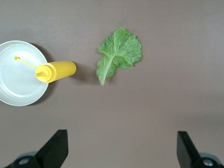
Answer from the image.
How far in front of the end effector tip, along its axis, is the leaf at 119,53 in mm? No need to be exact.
Around 391mm to go.

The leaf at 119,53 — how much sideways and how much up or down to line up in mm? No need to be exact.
35mm left and 56mm up.

